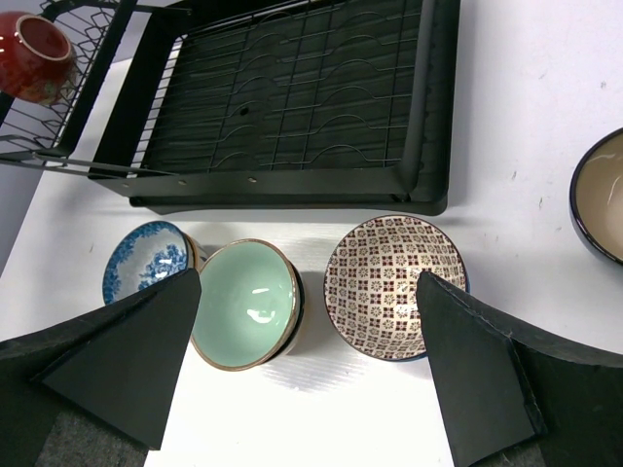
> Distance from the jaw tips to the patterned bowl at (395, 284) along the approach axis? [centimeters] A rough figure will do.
The patterned bowl at (395, 284): 11 centimeters.
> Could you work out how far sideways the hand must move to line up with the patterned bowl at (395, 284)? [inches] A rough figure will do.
Best guess: 3 inches to the right.
